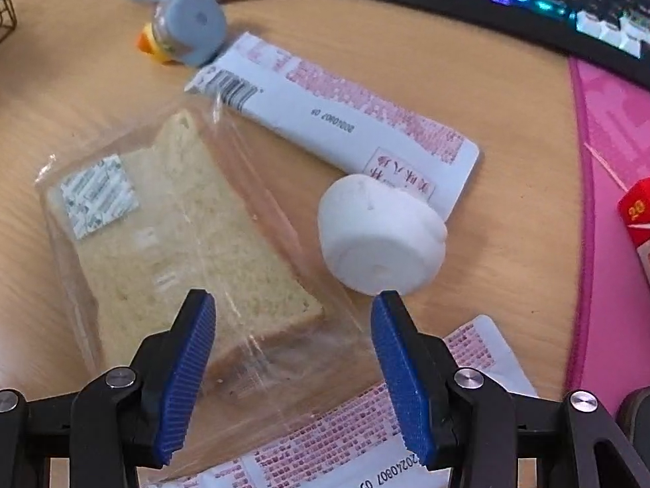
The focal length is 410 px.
Of the statements the long white packet near (337, 115) is nearer or the white roll is nearer, regarding closeness to the lens, which one is an error?
=> The long white packet is nearer.
If your eyes travel down the frame, which of the white roll or the long white packet near (337, 115) is the final one they meet?
=> The white roll.
